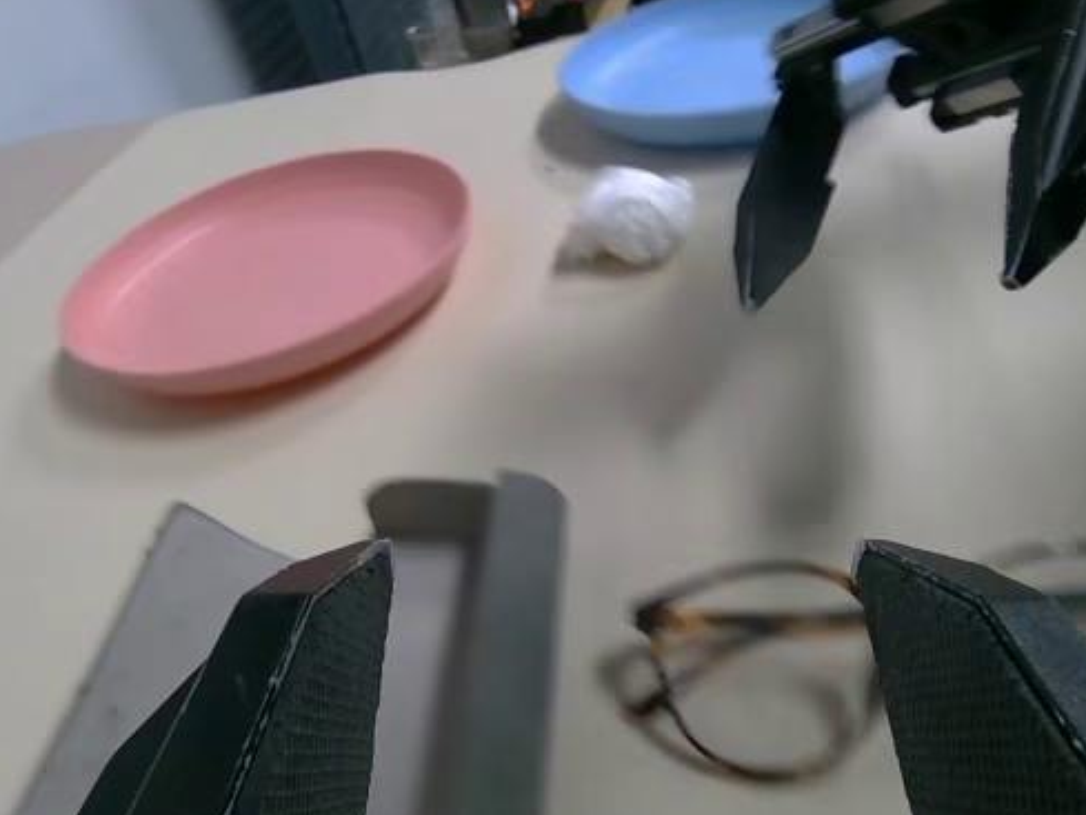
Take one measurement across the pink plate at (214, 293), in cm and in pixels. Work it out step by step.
Real size ≈ 19.2 cm
Edge pixels: (63, 344), (468, 209)
Apparent size = √((468 - 63)² + (344 - 209)²) = 427 px
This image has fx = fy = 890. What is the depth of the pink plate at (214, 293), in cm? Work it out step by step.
Distance from the camera = focal length × real size / apparent size = 890 × 19.2 / 427 = 40.0 cm
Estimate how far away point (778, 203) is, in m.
0.26
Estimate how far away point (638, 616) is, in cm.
24.2
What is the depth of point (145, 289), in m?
0.44
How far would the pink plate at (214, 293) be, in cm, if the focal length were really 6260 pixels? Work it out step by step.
Distance from the camera = focal length × real size / apparent size = 6260 × 19.2 / 427 = 281.5 cm
